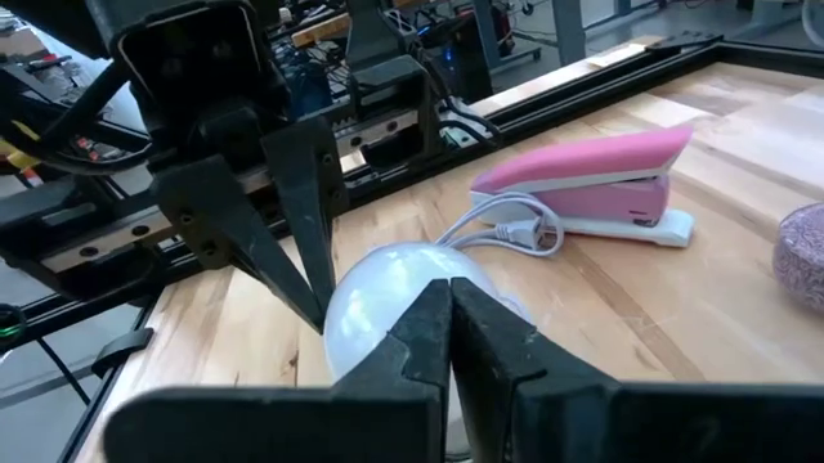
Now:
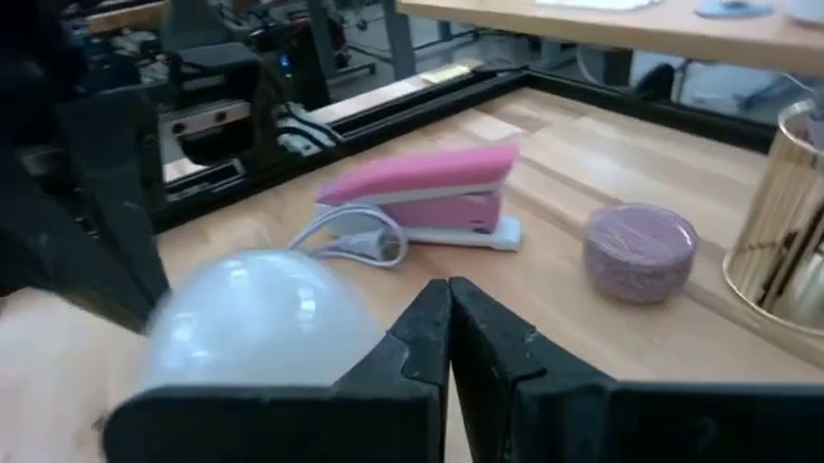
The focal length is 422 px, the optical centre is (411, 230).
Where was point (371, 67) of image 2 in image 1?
[535, 53]
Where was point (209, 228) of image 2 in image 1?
[377, 212]
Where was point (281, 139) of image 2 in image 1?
[442, 132]
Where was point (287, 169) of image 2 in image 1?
[447, 159]
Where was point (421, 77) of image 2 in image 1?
[588, 62]
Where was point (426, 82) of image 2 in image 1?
[593, 67]
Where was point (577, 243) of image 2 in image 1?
[768, 245]
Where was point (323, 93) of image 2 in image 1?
[486, 83]
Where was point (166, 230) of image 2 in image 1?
[342, 213]
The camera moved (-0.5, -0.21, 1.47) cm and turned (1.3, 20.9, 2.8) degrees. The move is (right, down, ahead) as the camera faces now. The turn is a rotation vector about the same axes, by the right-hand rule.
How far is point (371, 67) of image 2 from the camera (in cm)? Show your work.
In image 1: (535, 53)
Lens distortion: small
Corrected for the turn = (535, 53) rotated by (-1.3, -20.9, -2.8) degrees = (369, 68)
Disparity in x = 369 − 371 = -2 px, too small to triangulate
Estimated depth ≈ 272.3 cm
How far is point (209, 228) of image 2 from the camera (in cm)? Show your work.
In image 1: (377, 212)
Lens distortion: small
Corrected for the turn = (377, 212) rotated by (-1.3, -20.9, -2.8) degrees = (209, 226)
Disparity in y = 226 − 228 = -2 px, too small to triangulate
Estimated depth ≈ 39.2 cm
